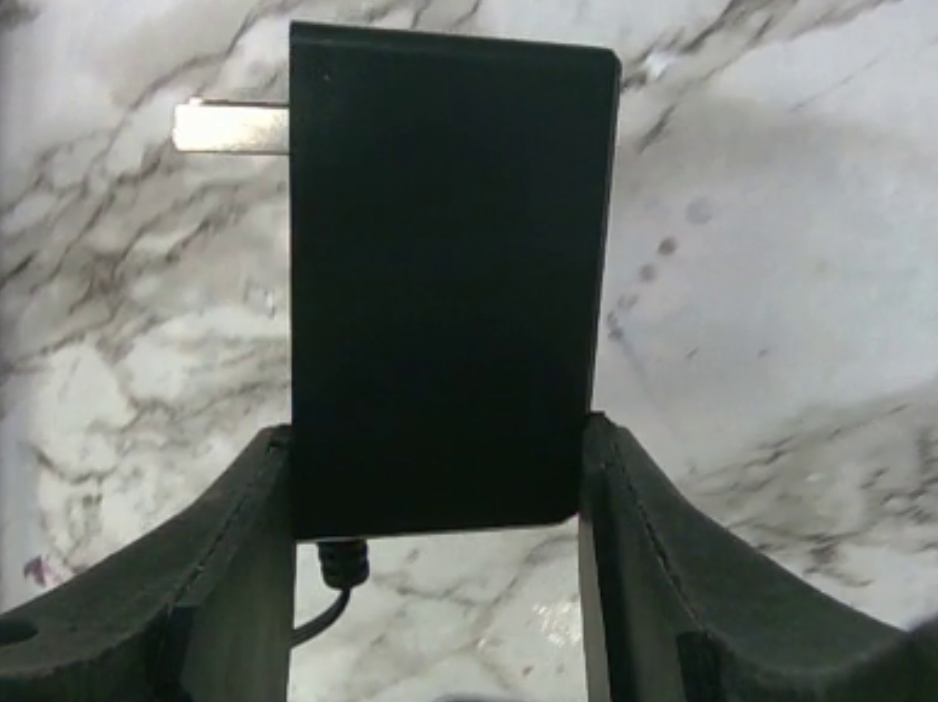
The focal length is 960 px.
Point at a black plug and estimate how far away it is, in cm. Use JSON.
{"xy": [443, 273], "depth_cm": 12.6}
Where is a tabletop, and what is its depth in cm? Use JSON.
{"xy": [929, 30], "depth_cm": 21.6}
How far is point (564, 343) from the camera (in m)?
0.131
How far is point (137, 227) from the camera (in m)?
0.277
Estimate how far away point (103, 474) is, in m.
0.283
